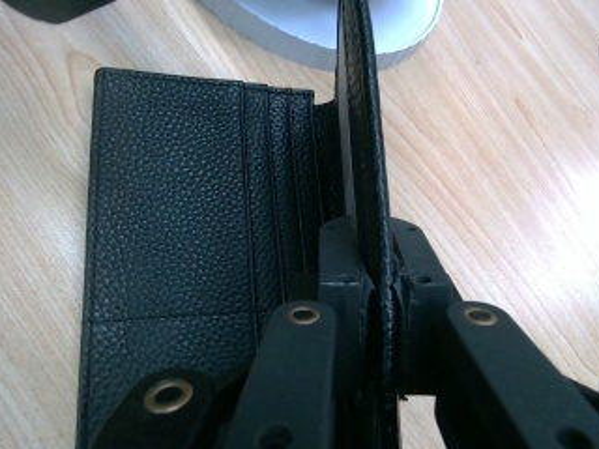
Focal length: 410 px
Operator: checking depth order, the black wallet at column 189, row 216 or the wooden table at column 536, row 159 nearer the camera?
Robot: The black wallet is closest.
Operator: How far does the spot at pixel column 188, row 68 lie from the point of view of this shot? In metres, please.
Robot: Its depth is about 0.183 m.
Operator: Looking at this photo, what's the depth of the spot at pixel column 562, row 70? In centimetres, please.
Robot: It's about 29.1 cm away.
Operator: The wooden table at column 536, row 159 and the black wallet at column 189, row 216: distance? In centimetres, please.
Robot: Close to 21.8 cm.
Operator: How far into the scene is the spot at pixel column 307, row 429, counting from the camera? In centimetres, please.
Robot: Close to 4.8 cm.
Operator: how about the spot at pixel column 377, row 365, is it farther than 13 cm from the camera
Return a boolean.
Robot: False
